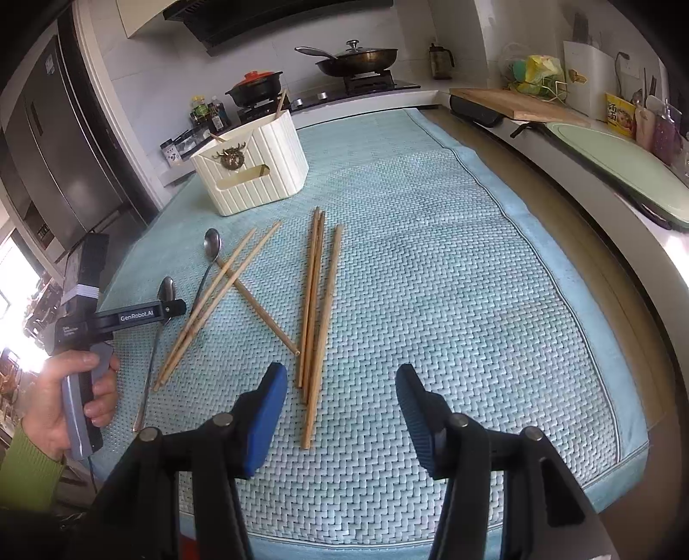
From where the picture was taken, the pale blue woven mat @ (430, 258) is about 23.5 cm away.
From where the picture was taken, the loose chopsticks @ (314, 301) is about 23.1 cm away.
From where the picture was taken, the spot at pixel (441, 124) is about 49.9 cm away.
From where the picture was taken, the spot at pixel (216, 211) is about 44.7 cm away.
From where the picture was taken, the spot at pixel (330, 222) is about 31.5 cm away.
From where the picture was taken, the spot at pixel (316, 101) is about 72.3 cm away.
